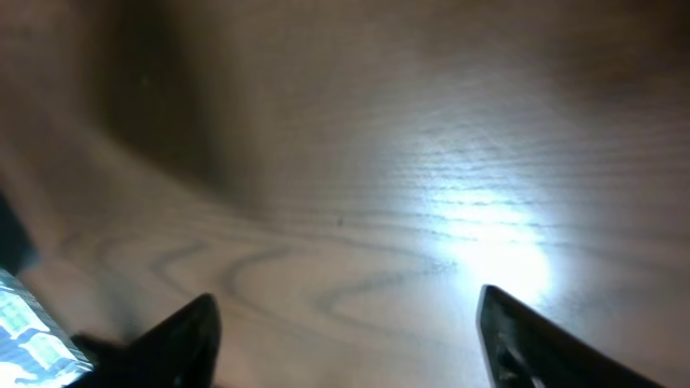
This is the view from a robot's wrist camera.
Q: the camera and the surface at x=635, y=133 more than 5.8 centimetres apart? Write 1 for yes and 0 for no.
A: 1
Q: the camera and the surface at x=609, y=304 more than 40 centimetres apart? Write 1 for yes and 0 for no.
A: 0
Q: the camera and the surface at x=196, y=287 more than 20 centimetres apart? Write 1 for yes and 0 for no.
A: 1
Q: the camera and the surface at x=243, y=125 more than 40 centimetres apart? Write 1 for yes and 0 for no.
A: 0
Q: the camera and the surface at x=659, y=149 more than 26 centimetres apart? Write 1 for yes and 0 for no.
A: 0
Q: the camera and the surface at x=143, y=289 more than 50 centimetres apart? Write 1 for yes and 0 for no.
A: 0
